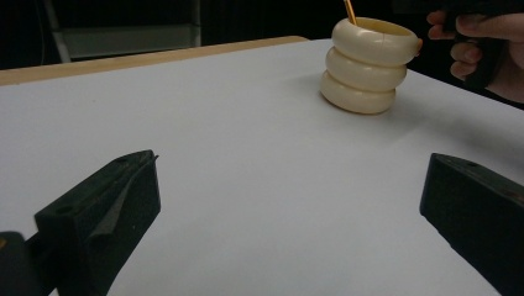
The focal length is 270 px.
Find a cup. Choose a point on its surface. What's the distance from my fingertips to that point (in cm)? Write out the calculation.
Where the fingertips would meet: pixel (286, 163), depth ≈ 11.2 cm
Cup: pixel (372, 52), depth ≈ 29.2 cm
Forward = object depth - fingertip depth = 29.2 - 11.2 = 18.0 cm
Right of the fingertips ≈ 11.2 cm
Down from the fingertips ≈ -11.1 cm
Distance = √(forward² + right² + down²) = √(18.0² + 11.2² + (-11.1)²) = 23.9 cm
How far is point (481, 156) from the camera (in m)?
0.309
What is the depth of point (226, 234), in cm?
18.0
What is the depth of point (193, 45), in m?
1.728
